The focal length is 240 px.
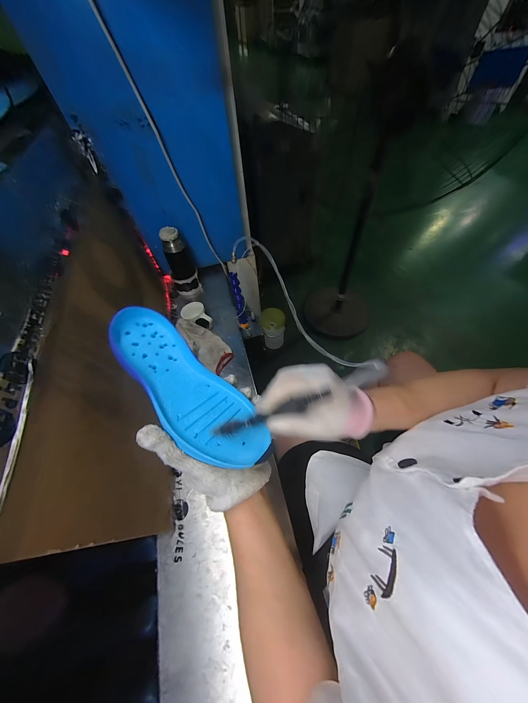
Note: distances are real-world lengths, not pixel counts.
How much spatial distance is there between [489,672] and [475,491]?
0.08m

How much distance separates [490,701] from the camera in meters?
0.10

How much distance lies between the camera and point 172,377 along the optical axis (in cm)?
31.0

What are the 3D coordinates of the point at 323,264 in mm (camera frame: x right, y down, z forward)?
(440, -646, 1781)

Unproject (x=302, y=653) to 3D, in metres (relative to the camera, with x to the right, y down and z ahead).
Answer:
(0.033, 0.262, 0.209)

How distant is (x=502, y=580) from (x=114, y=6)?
92.0cm

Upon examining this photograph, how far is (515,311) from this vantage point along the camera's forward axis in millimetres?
1671

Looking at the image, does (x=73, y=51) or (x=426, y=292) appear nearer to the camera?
(x=73, y=51)

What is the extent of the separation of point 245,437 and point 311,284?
1764 millimetres

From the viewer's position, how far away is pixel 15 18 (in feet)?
1.17

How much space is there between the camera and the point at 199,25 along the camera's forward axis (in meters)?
0.47

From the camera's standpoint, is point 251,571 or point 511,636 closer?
point 511,636

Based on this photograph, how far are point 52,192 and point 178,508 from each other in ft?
1.88

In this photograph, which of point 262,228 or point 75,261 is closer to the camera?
point 75,261

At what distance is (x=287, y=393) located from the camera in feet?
0.80

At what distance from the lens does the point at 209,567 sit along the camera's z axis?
0.40 metres

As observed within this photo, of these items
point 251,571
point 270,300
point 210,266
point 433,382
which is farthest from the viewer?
point 270,300

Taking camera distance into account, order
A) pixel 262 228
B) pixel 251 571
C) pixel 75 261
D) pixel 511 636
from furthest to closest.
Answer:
pixel 262 228
pixel 75 261
pixel 251 571
pixel 511 636

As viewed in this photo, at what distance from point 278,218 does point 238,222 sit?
73.9cm

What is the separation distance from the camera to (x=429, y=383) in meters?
0.31

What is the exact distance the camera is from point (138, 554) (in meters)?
0.45

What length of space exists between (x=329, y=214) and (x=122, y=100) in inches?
49.22

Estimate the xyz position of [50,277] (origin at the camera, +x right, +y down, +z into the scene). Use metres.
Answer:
(-0.276, -0.095, 0.312)
